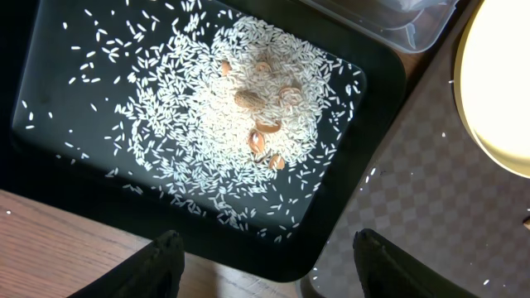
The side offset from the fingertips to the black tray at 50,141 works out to 6.8 in left.
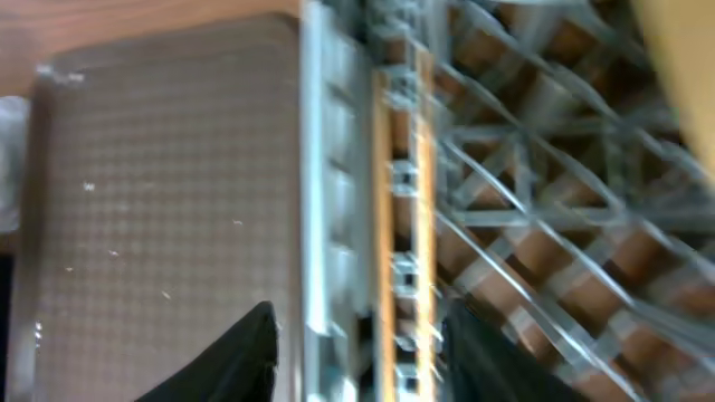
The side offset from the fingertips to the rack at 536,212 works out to 4.3 in right.
